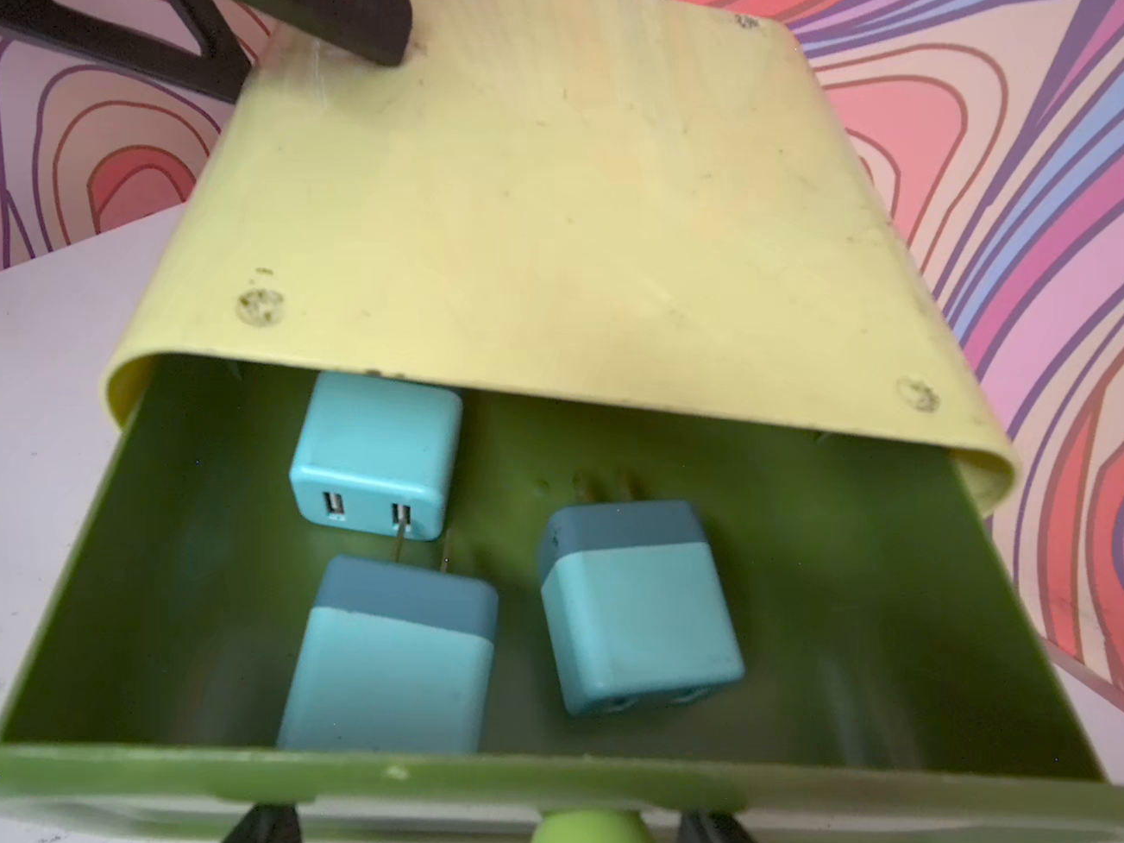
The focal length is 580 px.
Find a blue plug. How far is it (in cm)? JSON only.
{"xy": [644, 643], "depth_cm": 12.5}
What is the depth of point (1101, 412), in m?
0.33
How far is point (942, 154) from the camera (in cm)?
31.6
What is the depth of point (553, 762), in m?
0.07
